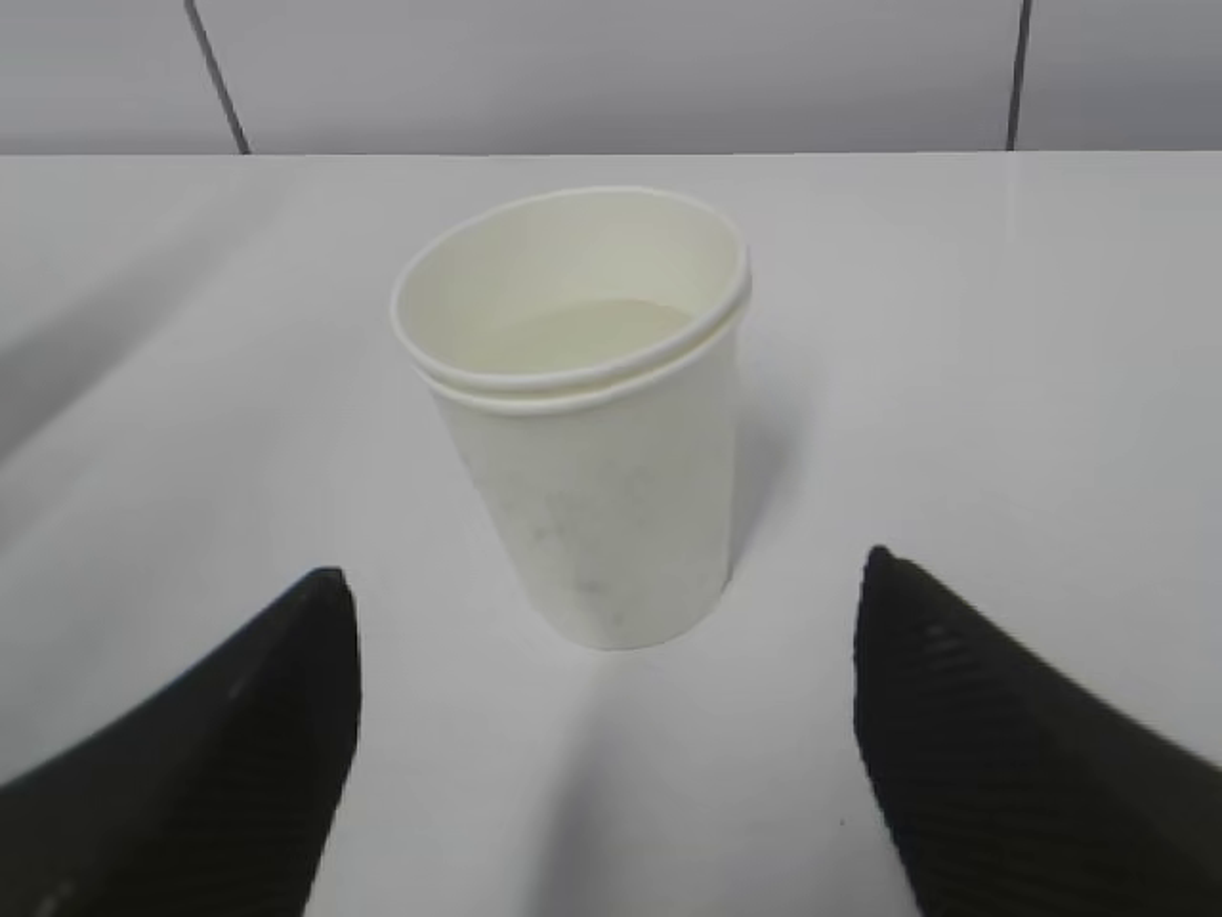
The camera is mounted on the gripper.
Operator: Along its longest axis, how long is the cup near (585,411)?
A: 0.10 m
B: 0.07 m
Robot: A
Operator: what is distance of the cup near (585,411) to the camera
A: 0.48 m
B: 0.17 m
C: 0.29 m
D: 0.10 m
Robot: B
Operator: Edge to edge, how wide is the cup near (585,411)?
A: 0.03 m
B: 0.06 m
Robot: B
